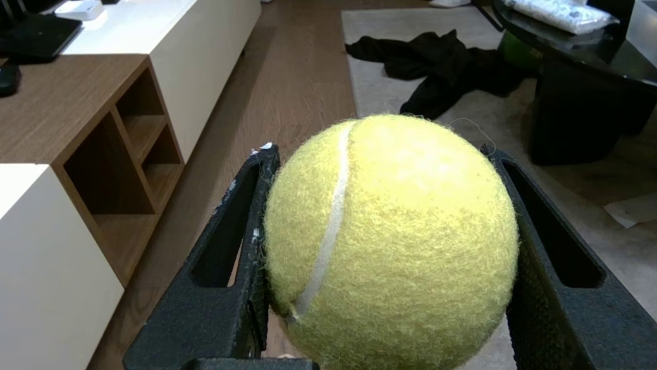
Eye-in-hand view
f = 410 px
Between point column 76, row 77 and point column 623, row 202, the more distant from the lens is point column 623, row 202.
Between point column 190, row 72 and point column 65, row 116, the more distant from the lens is point column 190, row 72.
Between point column 19, row 12 and point column 650, row 164, the more distant from the lens is point column 650, row 164.
Point column 86, row 351 sits 665 mm from the camera.
